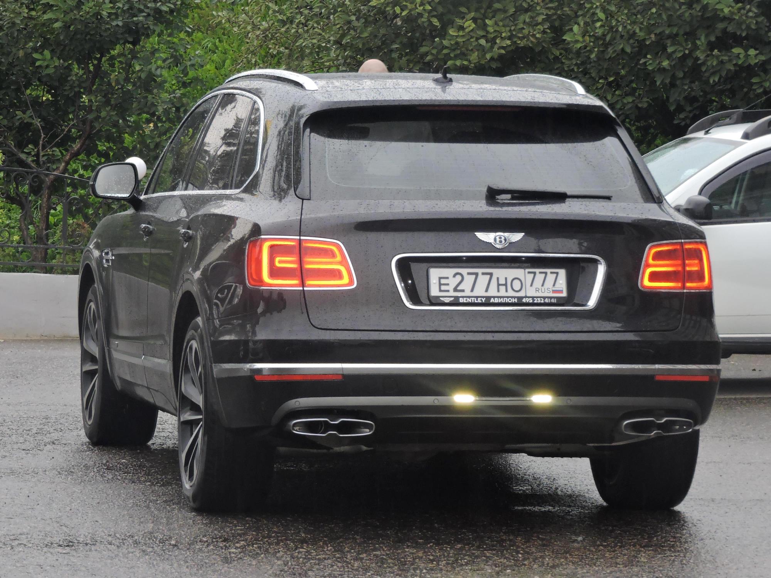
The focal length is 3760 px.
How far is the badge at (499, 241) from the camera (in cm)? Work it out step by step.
Endpoints: (474, 233), (524, 233)
True span ≈ 18.4 cm
Span in pixels = 524 − 474 = 50 px
Distance = focal length × true span ÷ span in pixels = 3760 × 18.4 ÷ 50 = 1383.7 cm
